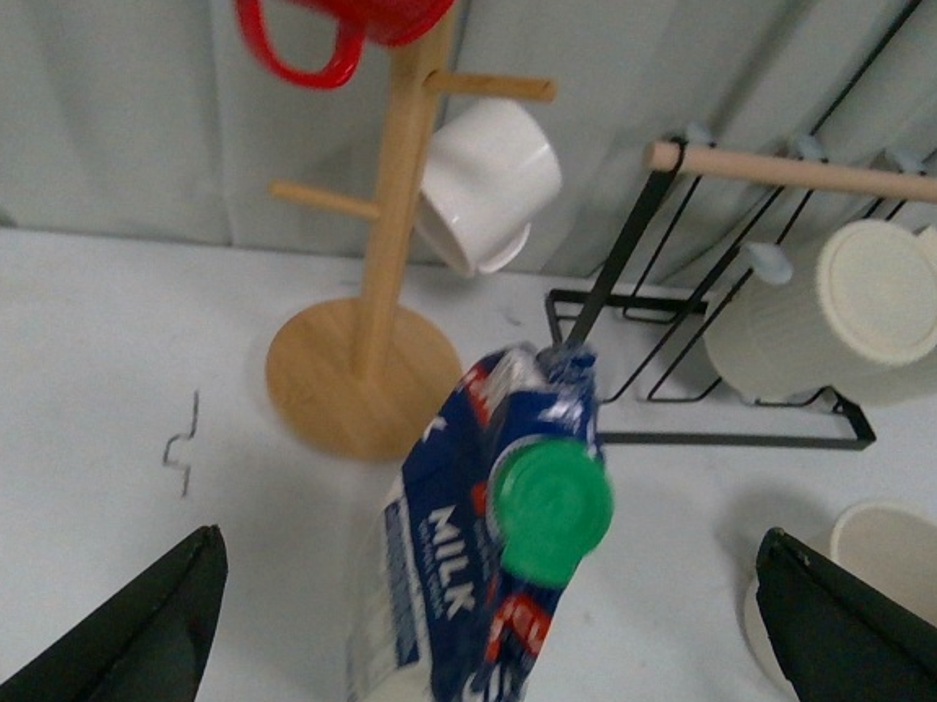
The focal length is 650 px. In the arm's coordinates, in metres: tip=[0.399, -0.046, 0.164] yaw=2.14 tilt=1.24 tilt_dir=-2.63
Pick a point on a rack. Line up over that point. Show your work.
Rack: pixel (787, 166)
Where the gripper would land: below the picture
Error right in the picture ≈ 0.192 m
Error up in the picture ≈ 0.261 m
Picture right, in the arm's axes = (cos(yaw), sin(yaw)) = (cos(2.14), sin(2.14)) = (-0.539, 0.842)
Picture up, in the arm's axes = (-sin(yaw), cos(yaw)) = (-0.842, -0.539)
Move = error right × picture right + error up × picture up = 0.192 × (-0.539, 0.842) + 0.261 × (-0.842, -0.539) = (-0.323, 0.021) m
Target = tip + move = (0.399, -0.046) + (-0.323, 0.021) = (0.076, -0.025) m
Length of the move = √((-0.323)² + 0.021²) = 0.324 m
Already lined up (within 0.02 m)? 0.324 ≥ 0.02, so no
